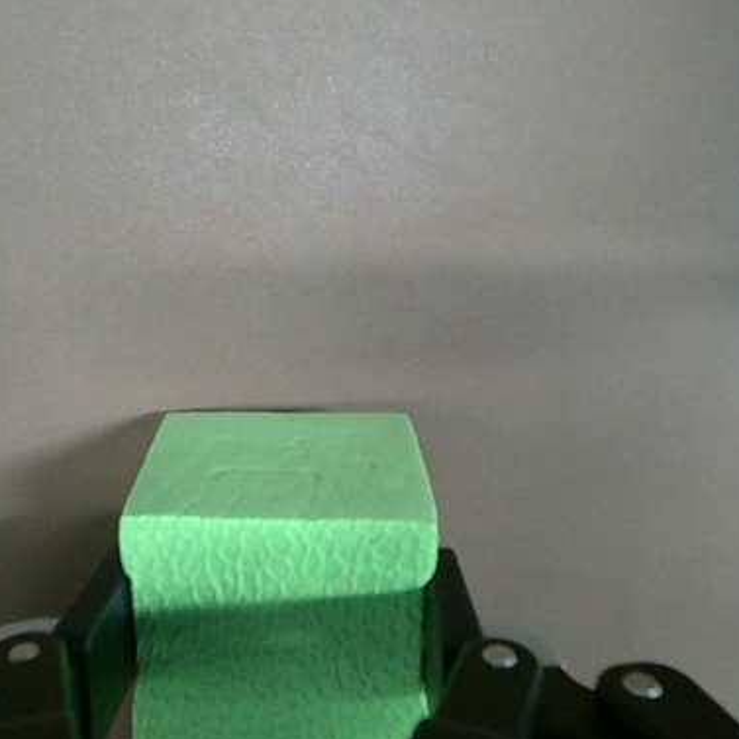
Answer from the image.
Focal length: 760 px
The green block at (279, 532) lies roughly 3.6 centimeters from the fingertips.
